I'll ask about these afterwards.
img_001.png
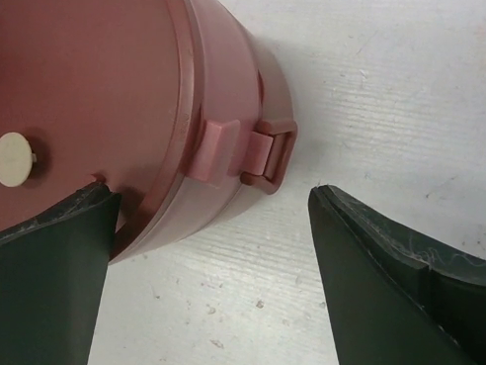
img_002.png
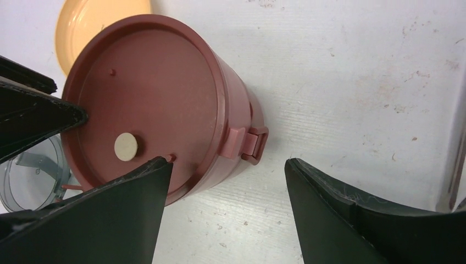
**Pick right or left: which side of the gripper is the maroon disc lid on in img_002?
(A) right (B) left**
B

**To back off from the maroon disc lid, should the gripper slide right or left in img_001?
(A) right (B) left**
A

